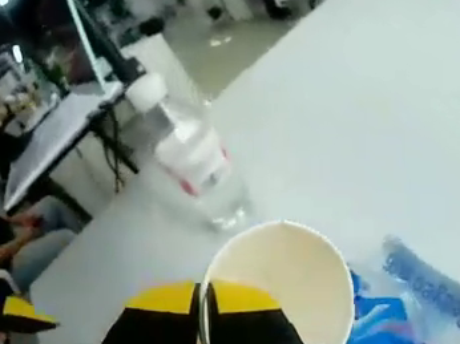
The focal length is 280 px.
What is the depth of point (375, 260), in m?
0.180
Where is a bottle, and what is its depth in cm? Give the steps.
Pixel: (185, 144)
Edge pixels: (163, 168), (216, 132)
Size in pixels = √((216 − 163)² + (168 − 132)²) = 64 px
Physical size ≈ 5.6 cm
Depth = focal length × physical size / size in pixels = 280 × 5.6 / 64 = 24.5 cm
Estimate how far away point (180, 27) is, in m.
4.394
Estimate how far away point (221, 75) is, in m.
2.655
